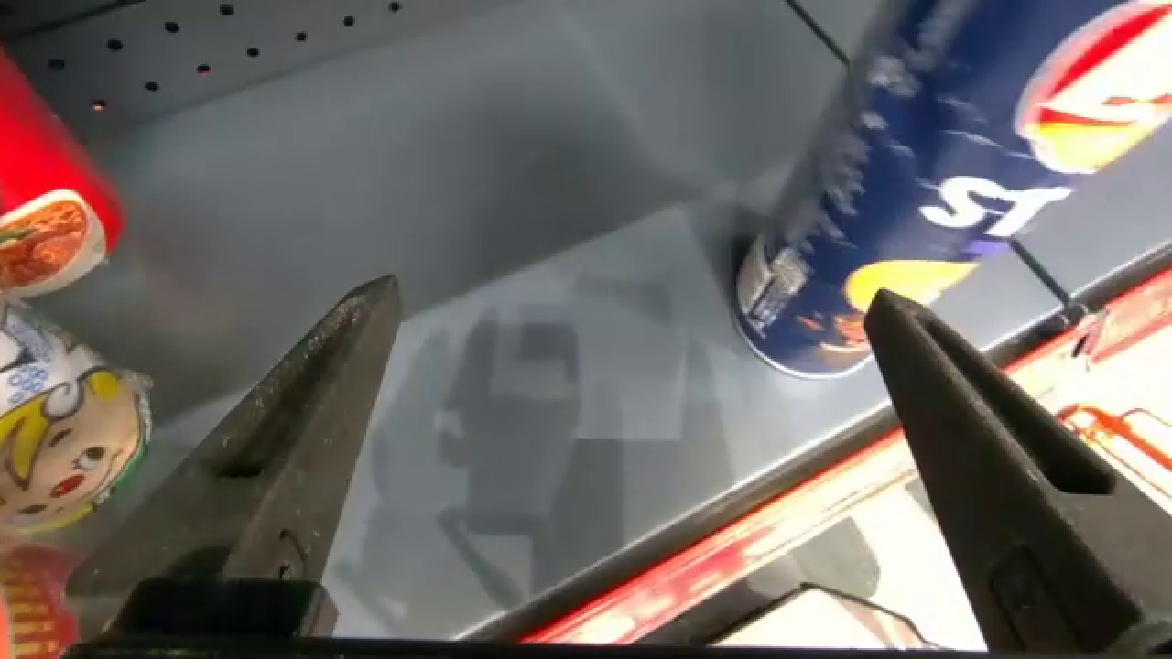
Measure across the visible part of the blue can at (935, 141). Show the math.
Actual size ~ 5.8 cm
Edges: (862, 49), (1011, 236)
Size in pixels = sqrt((1011 - 862)**2 + (236 - 49)**2) = 239 px
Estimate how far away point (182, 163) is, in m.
0.29
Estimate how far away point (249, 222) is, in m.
0.27
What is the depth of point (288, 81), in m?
0.31
